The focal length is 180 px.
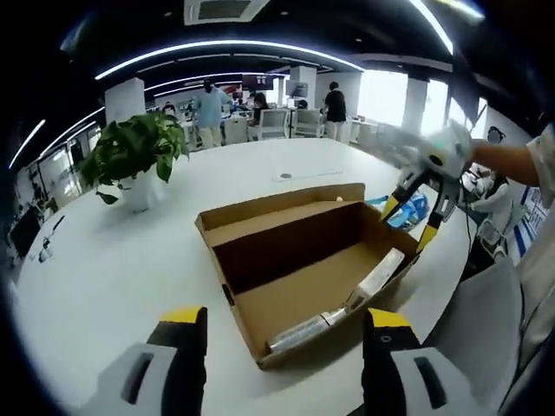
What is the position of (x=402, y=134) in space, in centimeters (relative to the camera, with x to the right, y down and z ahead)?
(260.0, -203.8, 308.6)

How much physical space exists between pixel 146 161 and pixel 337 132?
364.6cm

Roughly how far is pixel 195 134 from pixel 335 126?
253.7cm

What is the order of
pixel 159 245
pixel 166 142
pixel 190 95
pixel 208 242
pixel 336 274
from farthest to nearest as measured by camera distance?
pixel 190 95, pixel 166 142, pixel 159 245, pixel 336 274, pixel 208 242

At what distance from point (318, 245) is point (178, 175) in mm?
628

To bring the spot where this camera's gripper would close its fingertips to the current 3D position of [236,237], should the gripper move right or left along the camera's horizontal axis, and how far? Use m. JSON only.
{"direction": "left", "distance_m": 0.064}

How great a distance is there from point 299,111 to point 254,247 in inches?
131.77

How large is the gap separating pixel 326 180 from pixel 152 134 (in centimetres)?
56.1

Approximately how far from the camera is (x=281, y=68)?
14.960ft

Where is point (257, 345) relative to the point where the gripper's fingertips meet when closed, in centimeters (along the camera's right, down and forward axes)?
(-3.5, 10.5, 7.6)

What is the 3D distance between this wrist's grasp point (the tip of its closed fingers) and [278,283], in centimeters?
16.6

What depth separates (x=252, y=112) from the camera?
253.5cm

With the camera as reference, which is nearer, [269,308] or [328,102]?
[269,308]

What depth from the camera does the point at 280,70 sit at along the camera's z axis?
468.3 cm

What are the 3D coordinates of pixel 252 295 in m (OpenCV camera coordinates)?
(-0.051, 0.107, 0.263)

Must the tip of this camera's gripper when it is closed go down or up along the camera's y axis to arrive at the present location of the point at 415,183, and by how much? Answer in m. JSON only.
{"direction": "up", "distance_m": 0.118}

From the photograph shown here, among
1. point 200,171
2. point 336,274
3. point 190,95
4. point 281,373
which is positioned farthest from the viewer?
point 190,95

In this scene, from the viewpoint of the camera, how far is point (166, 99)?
406.2 cm

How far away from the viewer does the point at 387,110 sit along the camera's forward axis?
11.273 feet

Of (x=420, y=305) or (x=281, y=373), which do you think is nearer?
(x=281, y=373)

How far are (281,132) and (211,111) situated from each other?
3.730ft

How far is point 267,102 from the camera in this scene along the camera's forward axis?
7.997ft

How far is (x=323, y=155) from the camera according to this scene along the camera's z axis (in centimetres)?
85.9

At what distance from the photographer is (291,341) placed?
185 mm

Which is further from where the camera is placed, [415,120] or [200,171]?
[415,120]

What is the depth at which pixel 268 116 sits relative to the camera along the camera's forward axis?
2325mm

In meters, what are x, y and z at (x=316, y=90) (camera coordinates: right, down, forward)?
(1.034, -4.669, 4.964)
